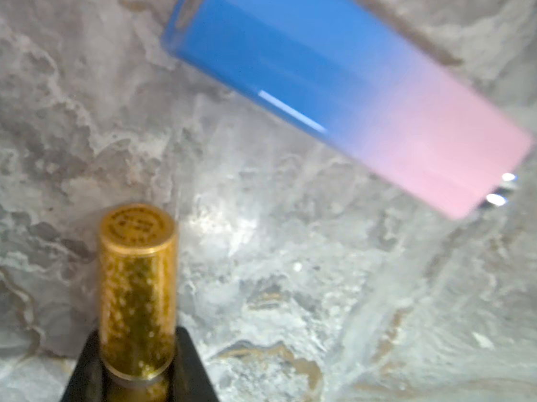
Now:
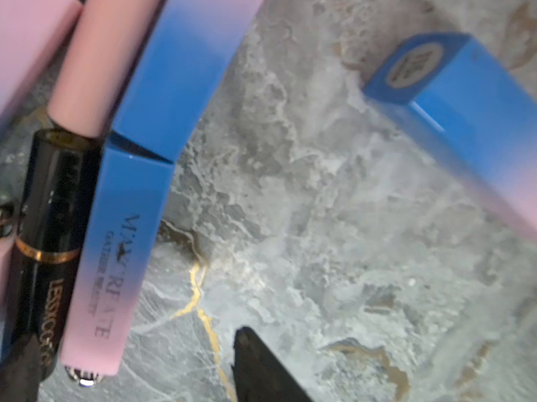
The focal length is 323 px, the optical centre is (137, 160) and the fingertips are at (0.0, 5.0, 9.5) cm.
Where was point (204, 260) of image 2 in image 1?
[28, 296]
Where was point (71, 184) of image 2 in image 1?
out of view
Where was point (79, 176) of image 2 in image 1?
out of view
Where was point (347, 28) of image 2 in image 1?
out of view
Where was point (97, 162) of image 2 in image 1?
out of view
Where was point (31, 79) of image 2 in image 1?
out of view
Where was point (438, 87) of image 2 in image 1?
[206, 12]
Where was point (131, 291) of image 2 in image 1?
out of view
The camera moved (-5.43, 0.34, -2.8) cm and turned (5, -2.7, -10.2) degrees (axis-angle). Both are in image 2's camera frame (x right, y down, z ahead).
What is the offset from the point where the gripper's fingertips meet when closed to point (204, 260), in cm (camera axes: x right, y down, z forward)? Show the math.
Same point in image 1: (28, 296)
Lens distortion: small
Without the rotation = (28, 296) rotated by (-5, 2.7, 10.2) degrees = (16, 307)
Parallax in x = 16 - 204 = -188 px
Pixels from centre = 16 - 137 = -121 px
Depth = (focal length × move right - pixels from centre × move ahead) / parallax = (323 × (-5.43) - (-121) × (-2.8)) / (-188) = (-1753.89 - 338.8) / (-188) = -2092.69 / (-188) = 11.1 cm
Right of the camera ≈ 2.3 cm
Down from the camera ≈ 3.2 cm
From the fingertips = (right, down, depth) - fingertips = (2.3, 3.2, 11.1) - (0.0, 5.0, 9.5) = (2.3, -1.8, 1.6) cm
Between the fingers? no
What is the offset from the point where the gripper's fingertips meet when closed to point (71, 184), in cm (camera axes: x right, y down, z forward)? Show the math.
Same point in image 1: out of view, so can't triangulate
Estimated depth ≈ 8.6 cm
Right of the camera = (x - centre x) × depth / focal length = (71 - 137) × 8.6 / 323 = -1.8 cm
Down from the camera = (y - centre y) × depth / focal length = (184 - 160) × 8.6 / 323 = 0.6 cm
From the fingertips = (right, down, depth) - fingertips = (-1.8, 0.6, 8.6) - (0.0, 5.0, 9.5) = (-1.8, -4.4, -0.9) cm
Between the fingers? no
